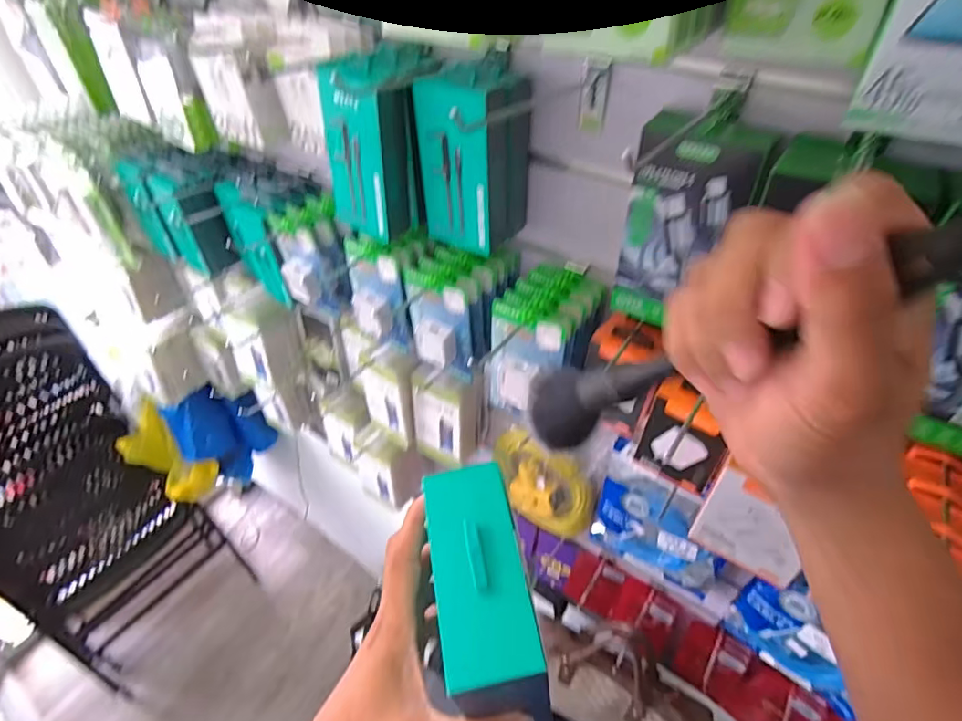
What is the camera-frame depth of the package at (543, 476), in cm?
84.1
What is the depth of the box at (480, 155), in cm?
52.6
